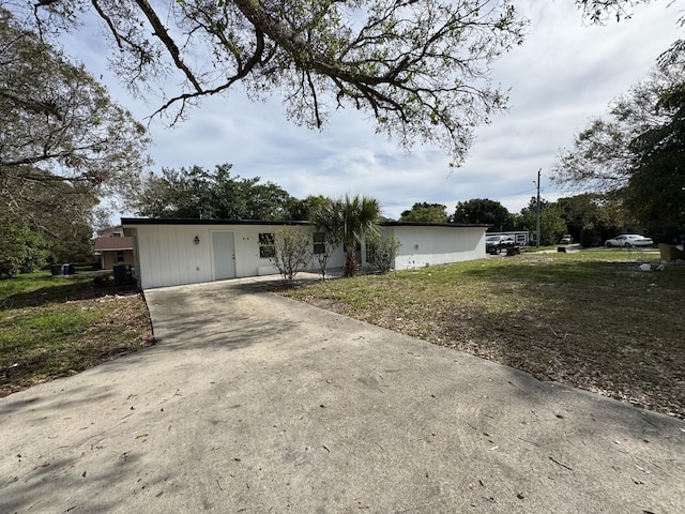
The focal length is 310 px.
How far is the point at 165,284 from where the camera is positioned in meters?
10.8

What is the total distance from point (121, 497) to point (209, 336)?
333 cm

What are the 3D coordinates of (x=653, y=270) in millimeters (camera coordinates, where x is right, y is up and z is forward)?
(11497, -495, 11477)

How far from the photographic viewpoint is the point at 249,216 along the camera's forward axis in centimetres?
2662

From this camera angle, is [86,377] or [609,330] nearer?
[86,377]

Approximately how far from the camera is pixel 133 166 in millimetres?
10820

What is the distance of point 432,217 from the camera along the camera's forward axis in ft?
114

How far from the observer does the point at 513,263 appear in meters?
15.4

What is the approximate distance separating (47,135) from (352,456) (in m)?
11.8

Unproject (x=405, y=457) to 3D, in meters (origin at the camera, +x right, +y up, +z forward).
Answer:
(0.42, -1.34, 2.07)

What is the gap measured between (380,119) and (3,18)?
333 inches

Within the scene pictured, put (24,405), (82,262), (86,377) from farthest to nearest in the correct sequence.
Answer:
(82,262) > (86,377) > (24,405)

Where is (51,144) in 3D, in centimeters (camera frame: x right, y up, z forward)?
(-826, 321, 882)

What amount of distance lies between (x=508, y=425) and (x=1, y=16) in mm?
11442

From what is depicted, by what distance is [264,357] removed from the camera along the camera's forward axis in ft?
13.2

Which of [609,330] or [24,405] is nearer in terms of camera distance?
[24,405]

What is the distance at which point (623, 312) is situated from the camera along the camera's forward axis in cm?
576

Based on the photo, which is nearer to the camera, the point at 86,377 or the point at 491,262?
the point at 86,377

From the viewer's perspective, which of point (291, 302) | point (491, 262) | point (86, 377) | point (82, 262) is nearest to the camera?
point (86, 377)

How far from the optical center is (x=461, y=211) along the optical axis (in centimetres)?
5328

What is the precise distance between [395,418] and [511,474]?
0.88 meters

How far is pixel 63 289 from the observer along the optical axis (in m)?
11.8

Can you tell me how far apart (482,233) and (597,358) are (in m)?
17.7
